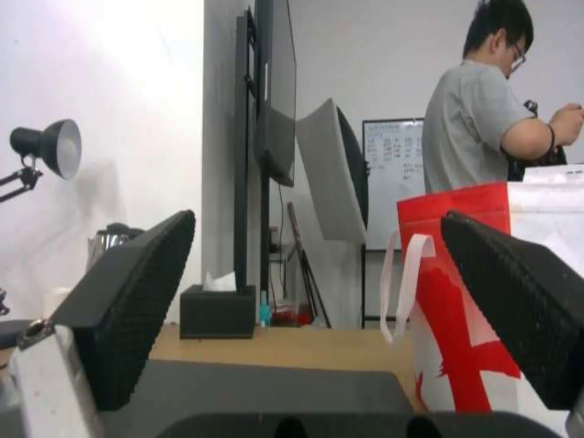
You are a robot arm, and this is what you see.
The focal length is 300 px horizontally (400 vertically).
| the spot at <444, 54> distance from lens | 295.3 cm |
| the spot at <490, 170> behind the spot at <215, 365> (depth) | 40.5 cm |
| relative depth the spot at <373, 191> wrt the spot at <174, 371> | 209.4 cm |
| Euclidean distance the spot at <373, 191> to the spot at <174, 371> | 235.5 cm |
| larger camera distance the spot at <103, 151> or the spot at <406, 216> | the spot at <103, 151> |
